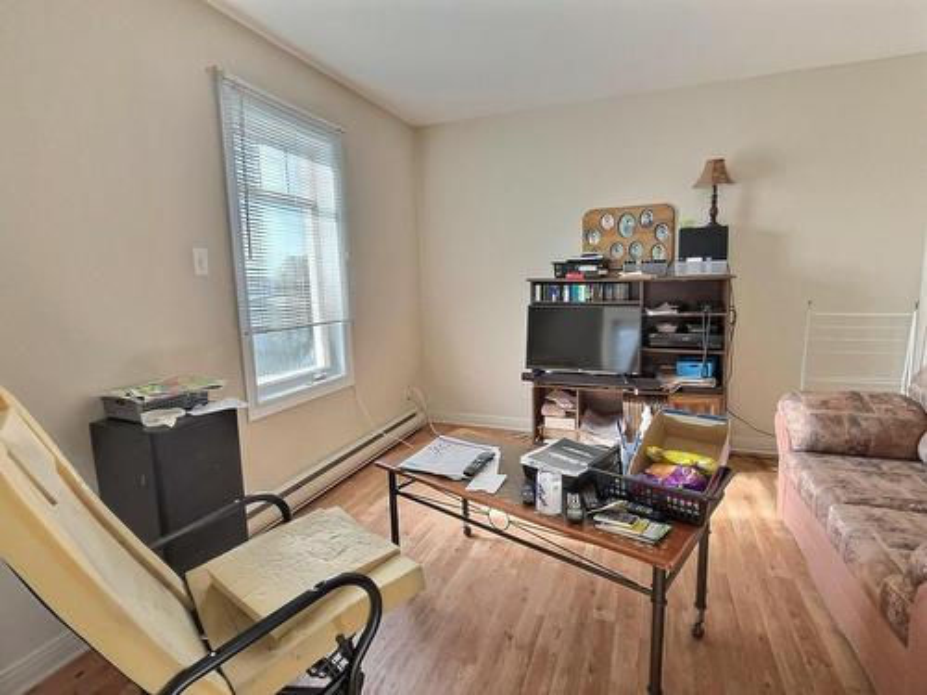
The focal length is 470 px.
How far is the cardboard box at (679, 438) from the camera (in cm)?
168.2
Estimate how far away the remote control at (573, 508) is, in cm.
137.3
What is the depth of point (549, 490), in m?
1.417
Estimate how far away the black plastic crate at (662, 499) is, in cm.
136.4
